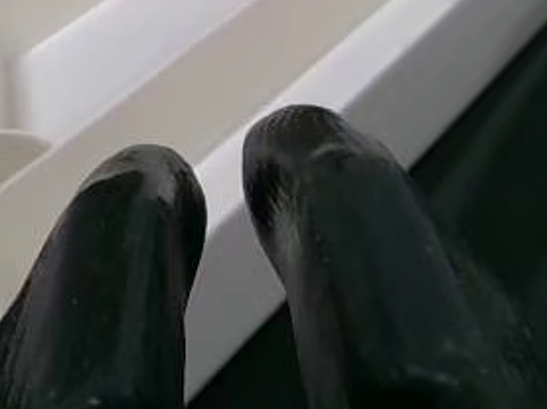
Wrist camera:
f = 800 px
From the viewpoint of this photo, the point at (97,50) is 265 millimetres away.
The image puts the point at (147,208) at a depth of 77 millimetres.
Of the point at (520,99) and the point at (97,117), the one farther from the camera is the point at (520,99).
